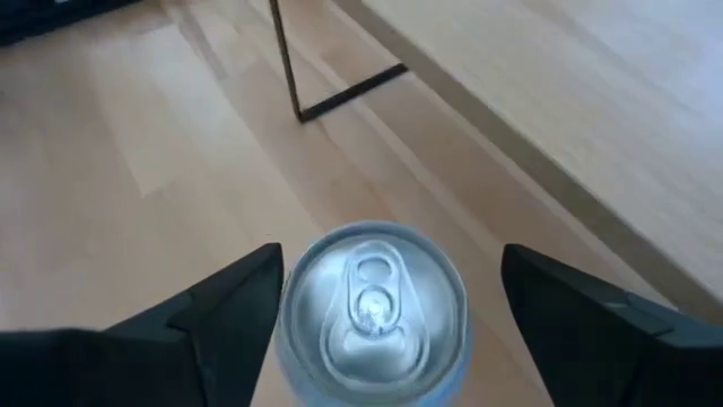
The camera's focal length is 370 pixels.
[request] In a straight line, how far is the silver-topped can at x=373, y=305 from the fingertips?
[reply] Around 1.3 cm to the silver-topped can at x=373, y=305.
